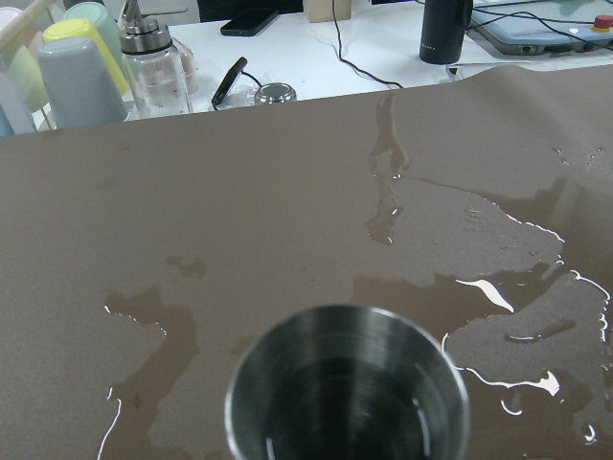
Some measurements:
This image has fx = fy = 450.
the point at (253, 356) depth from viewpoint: 11.3 centimeters
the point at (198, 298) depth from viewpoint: 26.1 centimeters
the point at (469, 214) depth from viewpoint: 30.4 centimeters
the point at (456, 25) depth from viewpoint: 72.4 centimeters
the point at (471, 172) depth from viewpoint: 34.1 centimeters
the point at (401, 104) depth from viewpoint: 43.2 centimeters
